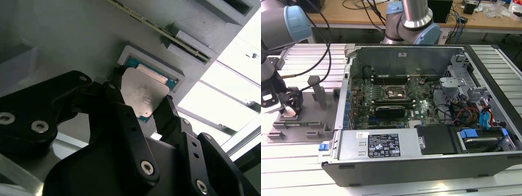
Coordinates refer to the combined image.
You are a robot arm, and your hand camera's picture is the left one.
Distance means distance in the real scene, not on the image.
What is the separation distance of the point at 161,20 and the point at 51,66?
10.5 cm

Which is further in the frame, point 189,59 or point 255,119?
point 255,119

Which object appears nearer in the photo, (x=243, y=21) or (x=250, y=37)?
(x=243, y=21)

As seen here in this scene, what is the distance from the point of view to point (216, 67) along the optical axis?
0.150 metres

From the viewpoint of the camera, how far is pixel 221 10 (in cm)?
10.0

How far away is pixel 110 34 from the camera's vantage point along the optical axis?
5.20 inches

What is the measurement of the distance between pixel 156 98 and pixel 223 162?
71 millimetres

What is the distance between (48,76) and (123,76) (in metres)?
0.076

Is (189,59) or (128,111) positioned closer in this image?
(128,111)

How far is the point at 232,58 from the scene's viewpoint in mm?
145

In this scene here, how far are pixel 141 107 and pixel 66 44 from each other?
0.085 meters

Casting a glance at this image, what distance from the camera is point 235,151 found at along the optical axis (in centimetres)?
20.7

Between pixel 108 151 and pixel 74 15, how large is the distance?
0.356ft

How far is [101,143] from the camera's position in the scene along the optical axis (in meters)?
0.073

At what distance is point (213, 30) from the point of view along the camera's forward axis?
0.414 feet

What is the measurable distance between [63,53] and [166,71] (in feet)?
0.300

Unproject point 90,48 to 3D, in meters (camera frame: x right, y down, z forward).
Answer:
(-0.034, -0.042, 0.139)

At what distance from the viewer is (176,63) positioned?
0.461 ft

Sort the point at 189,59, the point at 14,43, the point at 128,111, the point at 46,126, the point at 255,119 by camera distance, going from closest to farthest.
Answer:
1. the point at 46,126
2. the point at 128,111
3. the point at 189,59
4. the point at 14,43
5. the point at 255,119

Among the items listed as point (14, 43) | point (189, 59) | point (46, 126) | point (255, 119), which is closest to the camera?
point (46, 126)

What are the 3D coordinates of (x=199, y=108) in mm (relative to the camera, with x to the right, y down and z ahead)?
(76, 12, 174)

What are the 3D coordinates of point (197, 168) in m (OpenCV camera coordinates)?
(0.031, 0.033, 0.075)

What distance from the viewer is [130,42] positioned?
5.29 inches
